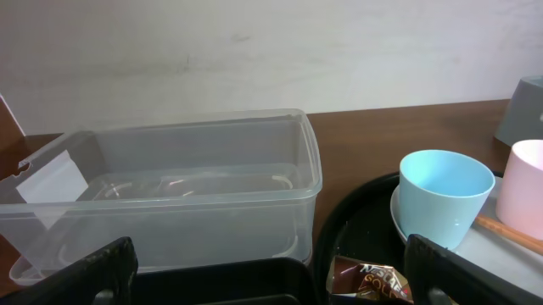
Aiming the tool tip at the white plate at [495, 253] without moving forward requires 22.5 centimetres right and 13.9 centimetres down.
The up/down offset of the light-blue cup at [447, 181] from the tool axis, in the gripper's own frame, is 8.4 centimetres down.
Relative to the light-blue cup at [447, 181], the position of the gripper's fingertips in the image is lower.
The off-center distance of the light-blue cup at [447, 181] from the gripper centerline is 18.8 centimetres right.
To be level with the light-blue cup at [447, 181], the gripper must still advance 17.8 centimetres.
